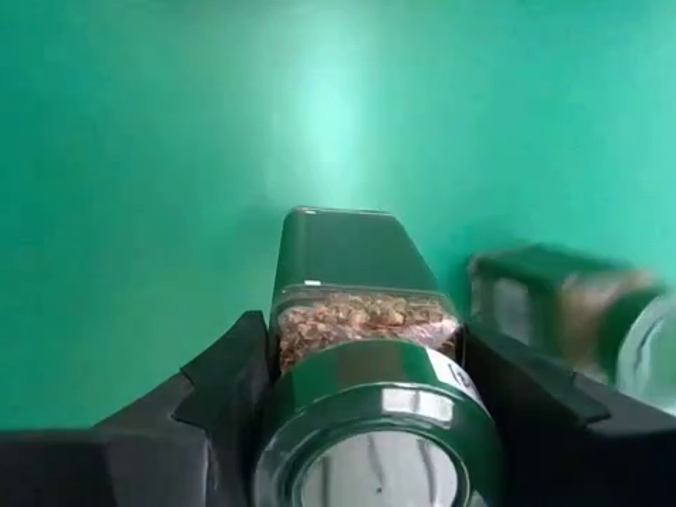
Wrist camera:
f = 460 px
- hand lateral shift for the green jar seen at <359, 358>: 0.4 cm left
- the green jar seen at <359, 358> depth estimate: 7.7 cm
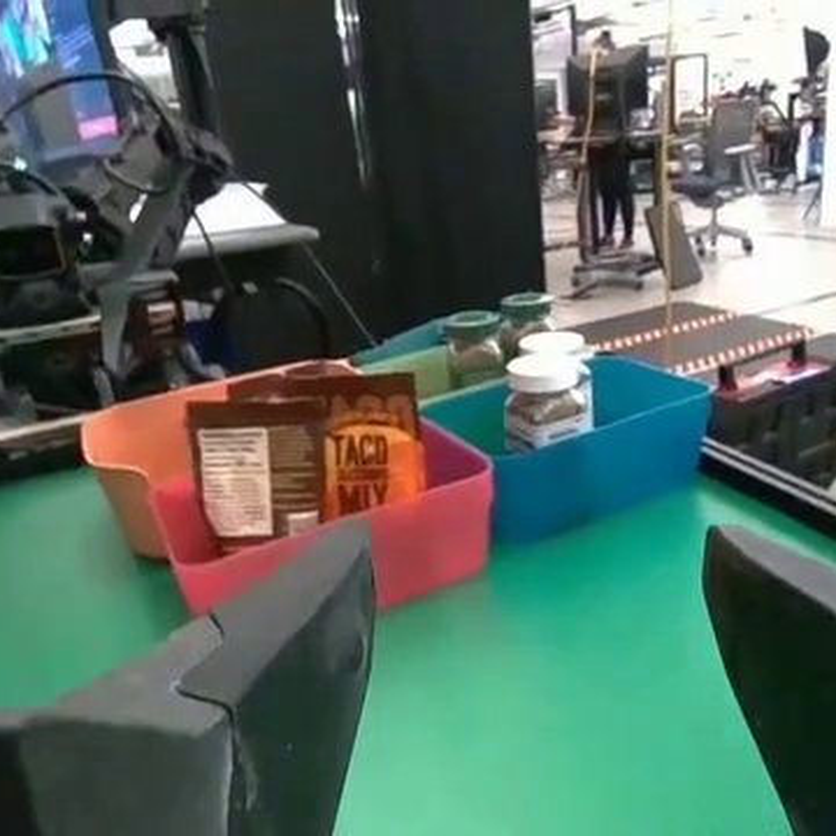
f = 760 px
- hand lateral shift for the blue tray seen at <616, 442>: 7.9 cm right
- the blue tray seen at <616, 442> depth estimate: 48.8 cm
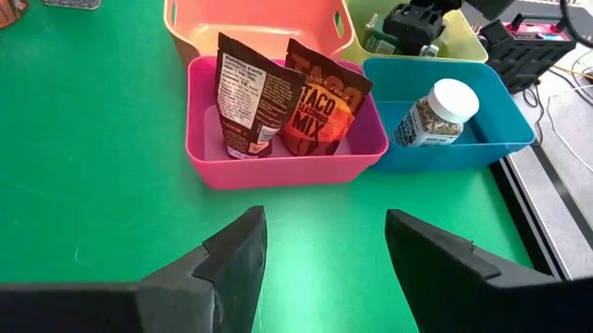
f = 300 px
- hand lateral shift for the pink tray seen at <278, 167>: 3.2 cm left
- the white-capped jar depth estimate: 27.5 cm
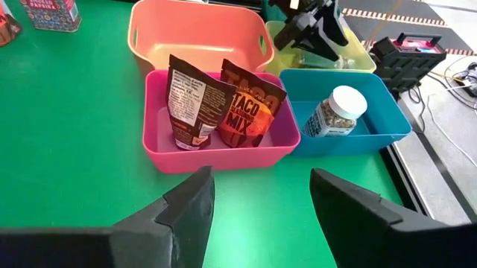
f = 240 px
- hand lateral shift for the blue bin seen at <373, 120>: 21.3 cm right
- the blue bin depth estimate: 41.5 cm
